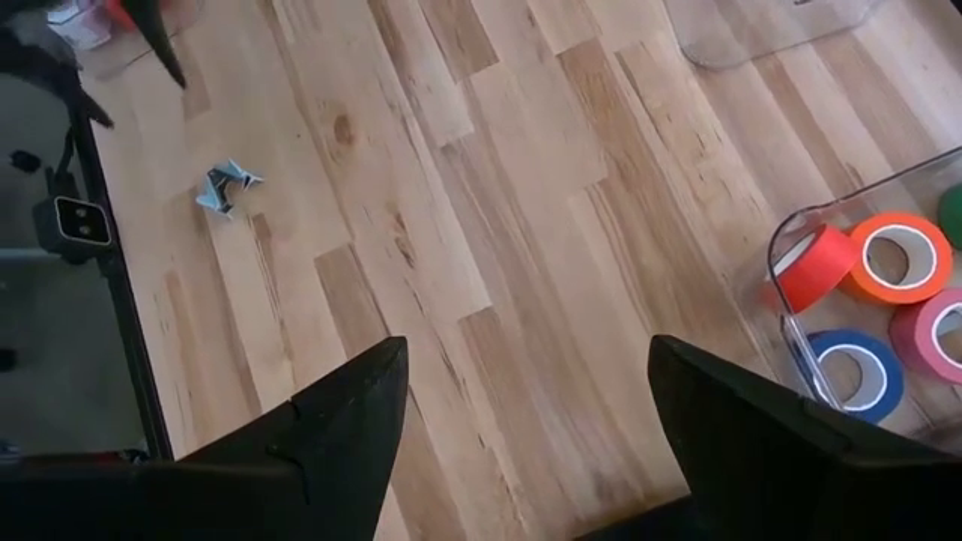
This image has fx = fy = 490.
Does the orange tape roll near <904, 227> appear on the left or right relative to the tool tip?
right
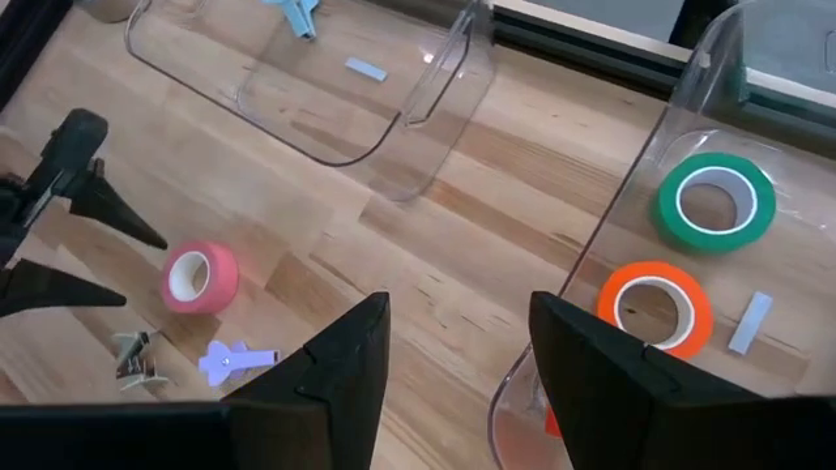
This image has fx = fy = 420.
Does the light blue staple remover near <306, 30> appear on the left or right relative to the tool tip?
left
